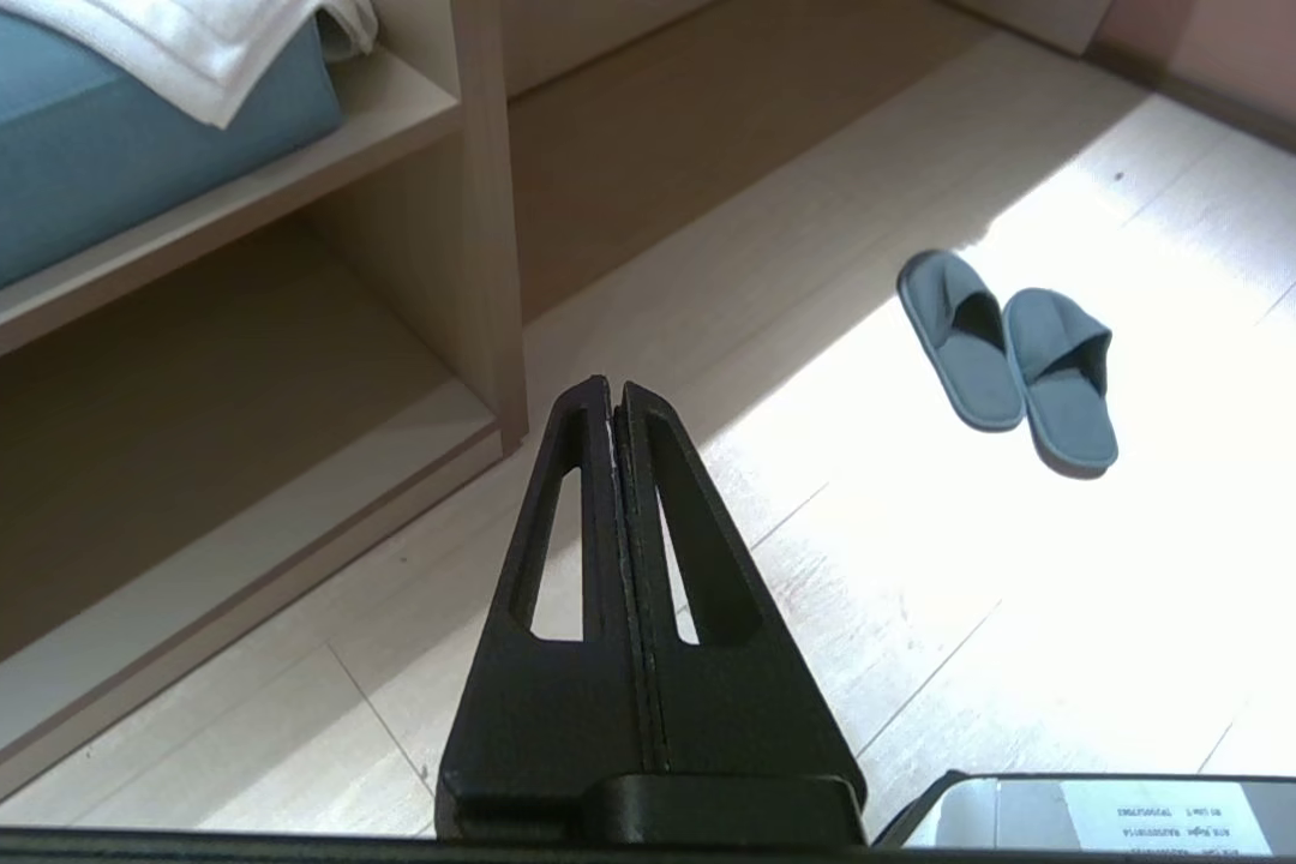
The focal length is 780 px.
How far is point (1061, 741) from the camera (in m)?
0.686
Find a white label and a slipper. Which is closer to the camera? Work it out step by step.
White label: pixel (1173, 817), depth ~ 42.5 cm
Slipper: pixel (949, 301), depth ~ 93.3 cm
Depths: 42.5 < 93.3
Closer to the camera: white label
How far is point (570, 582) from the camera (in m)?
0.768
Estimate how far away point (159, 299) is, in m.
0.893
